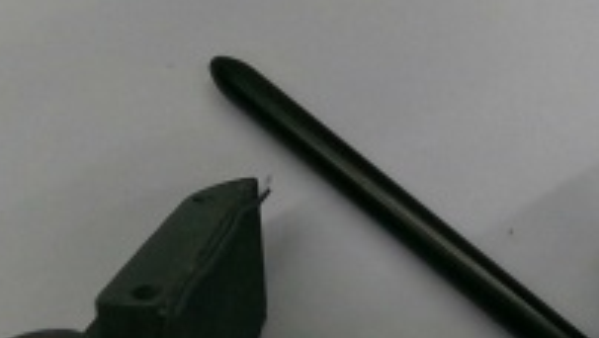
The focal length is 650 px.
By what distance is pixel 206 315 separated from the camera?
0.071 meters

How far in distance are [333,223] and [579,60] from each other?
0.184 feet

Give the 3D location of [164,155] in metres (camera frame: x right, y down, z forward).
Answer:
(-0.024, -0.002, 0.121)

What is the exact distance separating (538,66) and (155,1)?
0.076 meters

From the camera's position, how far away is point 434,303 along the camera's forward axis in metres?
0.104

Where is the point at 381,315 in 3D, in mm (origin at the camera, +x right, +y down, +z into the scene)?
(14, 24, 105)

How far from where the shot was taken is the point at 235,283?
0.080 meters

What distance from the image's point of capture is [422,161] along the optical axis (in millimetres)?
113

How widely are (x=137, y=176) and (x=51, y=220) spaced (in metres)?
0.016

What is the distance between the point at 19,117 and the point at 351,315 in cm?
7.2

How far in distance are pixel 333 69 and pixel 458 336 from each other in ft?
0.177

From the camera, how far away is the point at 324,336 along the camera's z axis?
10.5 centimetres

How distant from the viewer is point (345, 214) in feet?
0.366

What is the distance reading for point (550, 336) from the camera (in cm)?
9.7

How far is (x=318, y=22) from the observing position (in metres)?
0.127

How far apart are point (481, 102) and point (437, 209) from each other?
0.88 inches

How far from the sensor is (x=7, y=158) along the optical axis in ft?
0.408

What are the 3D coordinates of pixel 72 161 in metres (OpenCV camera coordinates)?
(-0.040, -0.001, 0.122)

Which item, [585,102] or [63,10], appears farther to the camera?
[63,10]
